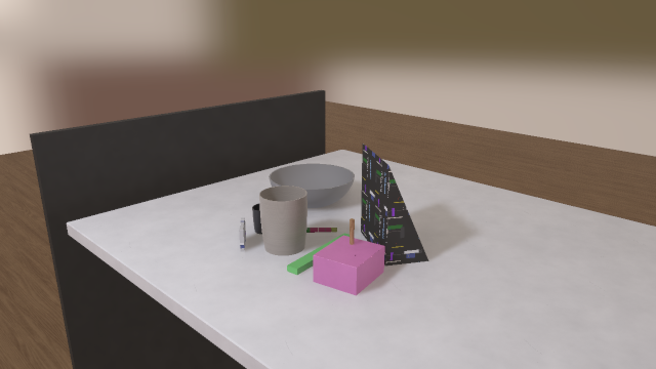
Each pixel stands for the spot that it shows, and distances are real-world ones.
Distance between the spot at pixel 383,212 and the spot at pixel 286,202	172 millimetres
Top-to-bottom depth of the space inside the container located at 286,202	100 millimetres
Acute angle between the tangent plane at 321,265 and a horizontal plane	90 degrees
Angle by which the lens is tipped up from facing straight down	71 degrees
